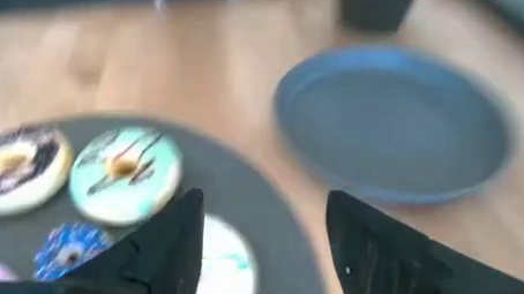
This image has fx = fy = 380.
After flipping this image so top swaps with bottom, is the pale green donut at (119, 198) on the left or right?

left

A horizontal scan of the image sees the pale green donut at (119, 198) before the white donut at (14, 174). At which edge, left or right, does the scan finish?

left

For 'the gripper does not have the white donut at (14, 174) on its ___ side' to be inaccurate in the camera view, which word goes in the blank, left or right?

left

